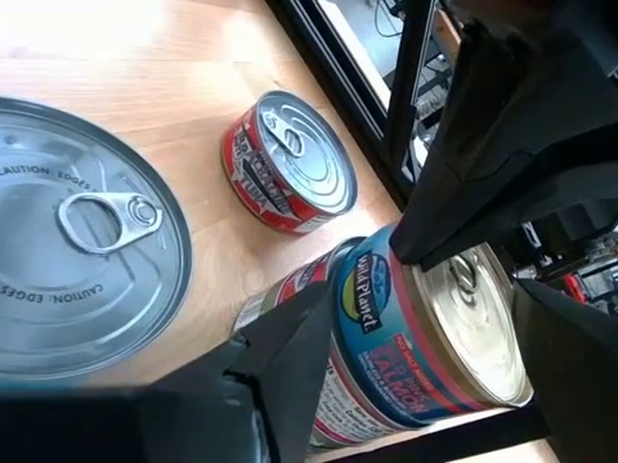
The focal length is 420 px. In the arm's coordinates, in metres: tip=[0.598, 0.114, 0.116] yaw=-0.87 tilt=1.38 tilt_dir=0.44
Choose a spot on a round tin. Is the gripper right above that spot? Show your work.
Round tin: at (290, 171)
Going straight down, the gripper lands at: (164, 421)
Gap right in the image: about -0.004 m
Gap up in the image: about 0.132 m
Image right, in the arm's axes = (cos(yaw), sin(yaw)) = (cos(-0.87), sin(-0.87)) = (0.645, -0.764)
Image up, in the arm's axes = (-sin(yaw), cos(yaw)) = (0.764, 0.645)
Move = gap right * image right + gap up * image up = -0.004 * (0.645, -0.764) + 0.132 * (0.764, 0.645) = (0.098, 0.088) m
New position = tip + move = (0.598, 0.114) + (0.098, 0.088) = (0.696, 0.202) m
Distance to move = sqrt(0.098^2 + 0.088^2) = 0.132 m
Lined up (within 0.02 m)? 0.132 >= 0.02, so no
